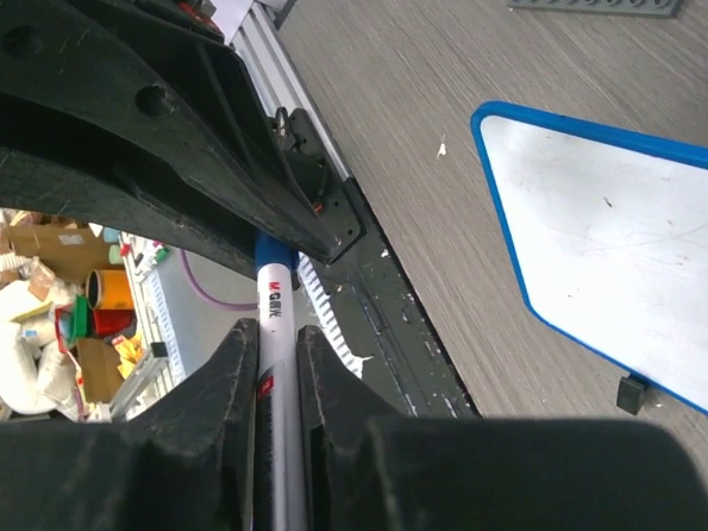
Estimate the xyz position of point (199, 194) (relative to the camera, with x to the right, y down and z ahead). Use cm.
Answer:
(-4.8, -2.2, 15.6)

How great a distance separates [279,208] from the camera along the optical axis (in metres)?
0.15

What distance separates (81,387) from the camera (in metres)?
2.46

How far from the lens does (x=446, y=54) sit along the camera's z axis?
498 mm

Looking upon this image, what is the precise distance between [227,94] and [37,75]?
0.07 m

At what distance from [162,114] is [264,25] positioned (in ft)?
2.15

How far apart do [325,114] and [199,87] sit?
1.589ft

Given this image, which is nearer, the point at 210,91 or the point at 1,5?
the point at 1,5

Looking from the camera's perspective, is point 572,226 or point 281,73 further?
point 281,73

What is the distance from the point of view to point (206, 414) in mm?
77

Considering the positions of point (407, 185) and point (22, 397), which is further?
point (22, 397)

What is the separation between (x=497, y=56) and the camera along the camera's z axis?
462 millimetres

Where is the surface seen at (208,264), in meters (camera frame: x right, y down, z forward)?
(-0.231, -0.001, 0.795)

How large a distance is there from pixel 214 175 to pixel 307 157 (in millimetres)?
463

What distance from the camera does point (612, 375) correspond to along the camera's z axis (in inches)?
15.45

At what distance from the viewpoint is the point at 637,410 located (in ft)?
1.18

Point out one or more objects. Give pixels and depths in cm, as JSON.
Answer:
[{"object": "white barrel", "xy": [276, 316], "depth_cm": 13.4}]

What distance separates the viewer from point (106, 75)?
106 mm
